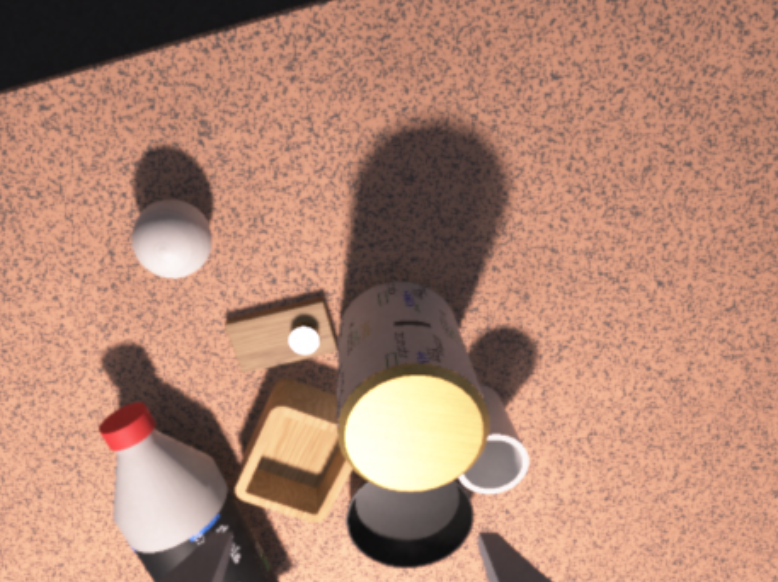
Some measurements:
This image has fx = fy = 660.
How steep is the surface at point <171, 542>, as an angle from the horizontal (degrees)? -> 10 deg
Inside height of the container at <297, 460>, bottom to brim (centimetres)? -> 3 centimeters
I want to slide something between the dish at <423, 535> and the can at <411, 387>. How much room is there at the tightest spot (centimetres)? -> 5 centimeters
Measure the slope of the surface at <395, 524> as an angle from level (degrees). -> 0 deg
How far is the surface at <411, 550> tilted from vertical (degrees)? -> 21 deg
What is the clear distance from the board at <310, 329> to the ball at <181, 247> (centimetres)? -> 4 centimeters
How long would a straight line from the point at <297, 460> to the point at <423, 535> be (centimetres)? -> 11 centimeters
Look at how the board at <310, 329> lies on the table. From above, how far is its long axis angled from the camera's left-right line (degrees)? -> 13 deg
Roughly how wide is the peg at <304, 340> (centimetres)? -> 2 centimeters
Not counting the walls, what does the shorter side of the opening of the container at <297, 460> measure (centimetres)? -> 5 centimeters
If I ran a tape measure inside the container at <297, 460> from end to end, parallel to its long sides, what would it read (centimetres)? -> 6 centimeters
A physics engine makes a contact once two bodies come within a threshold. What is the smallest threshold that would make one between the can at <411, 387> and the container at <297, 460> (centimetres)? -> 2 centimeters
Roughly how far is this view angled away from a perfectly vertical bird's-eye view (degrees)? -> 23 deg
